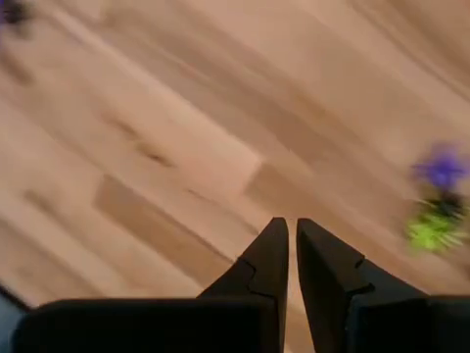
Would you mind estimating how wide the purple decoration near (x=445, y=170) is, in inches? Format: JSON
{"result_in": 0.9}

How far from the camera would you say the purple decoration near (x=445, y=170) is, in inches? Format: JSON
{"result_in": 7.4}

